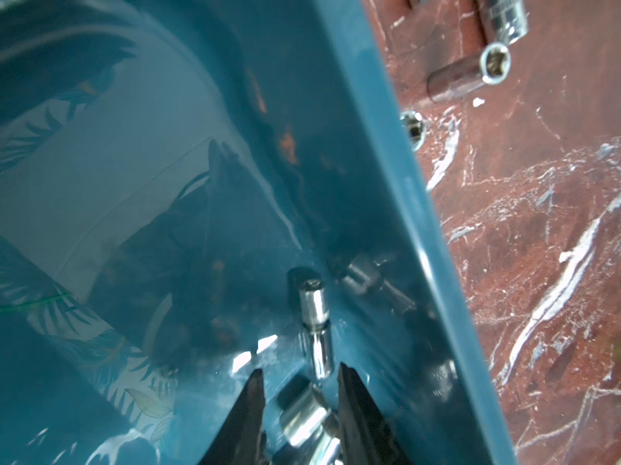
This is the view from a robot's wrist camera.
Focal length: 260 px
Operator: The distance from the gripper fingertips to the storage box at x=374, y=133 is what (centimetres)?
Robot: 8.7 cm
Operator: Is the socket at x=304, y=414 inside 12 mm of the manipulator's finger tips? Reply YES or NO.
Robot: NO
